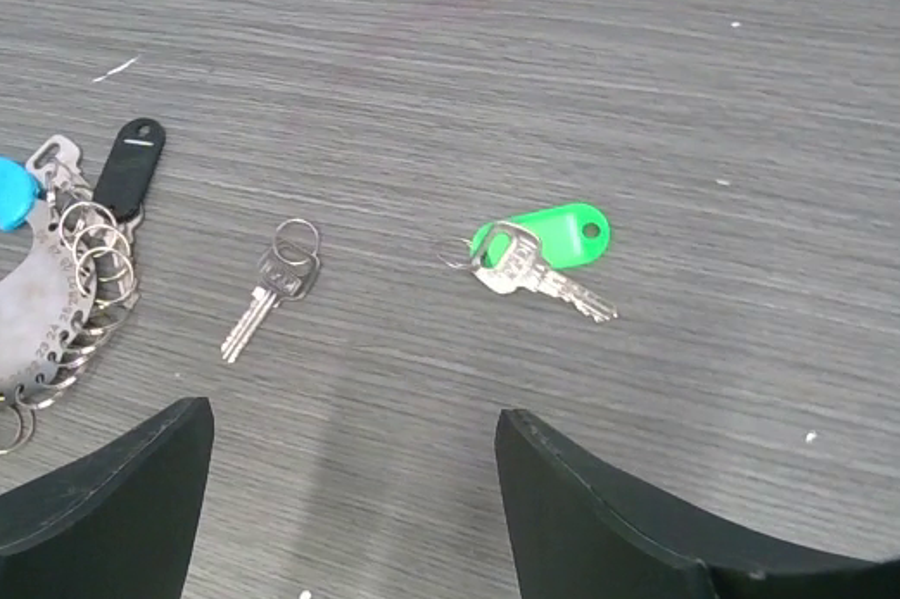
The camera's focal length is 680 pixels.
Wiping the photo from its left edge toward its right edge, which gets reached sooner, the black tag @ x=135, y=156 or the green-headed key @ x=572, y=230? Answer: the black tag
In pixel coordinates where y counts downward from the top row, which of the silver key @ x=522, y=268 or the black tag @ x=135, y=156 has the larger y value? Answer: the silver key
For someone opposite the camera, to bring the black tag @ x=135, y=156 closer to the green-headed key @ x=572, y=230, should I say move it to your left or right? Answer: left
